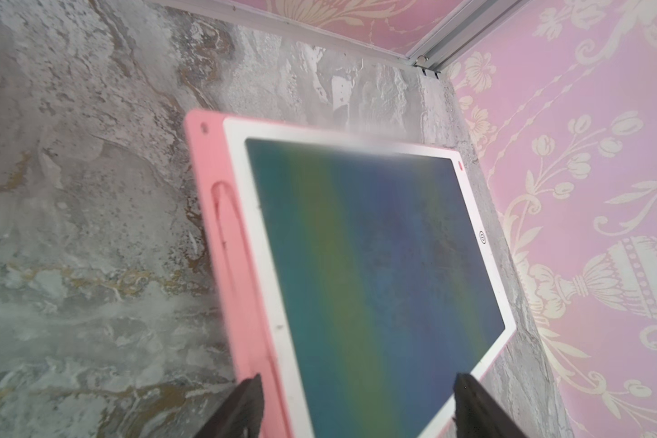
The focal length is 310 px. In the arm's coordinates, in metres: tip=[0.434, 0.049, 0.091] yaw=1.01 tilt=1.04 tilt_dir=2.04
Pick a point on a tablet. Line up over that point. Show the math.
Tablet: pixel (346, 232)
Going straight down, the gripper lands at: (273, 375)
Offset right in the picture ≈ 0.039 m
Offset up in the picture ≈ 0.072 m
Picture right, in the arm's axes = (cos(yaw), sin(yaw)) = (cos(1.01), sin(1.01)) = (0.532, 0.847)
Picture up, in the arm's axes = (-sin(yaw), cos(yaw)) = (-0.847, 0.532)
Move = offset right × picture right + offset up × picture up = 0.039 × (0.532, 0.847) + 0.072 × (-0.847, 0.532) = (-0.040, 0.071) m
New position = tip + move = (0.434, 0.049) + (-0.040, 0.071) = (0.394, 0.120) m
Distance to move = √((-0.040)² + 0.071²) = 0.081 m
Lined up already (within 0.02 m)? 0.081 ≥ 0.02, so no
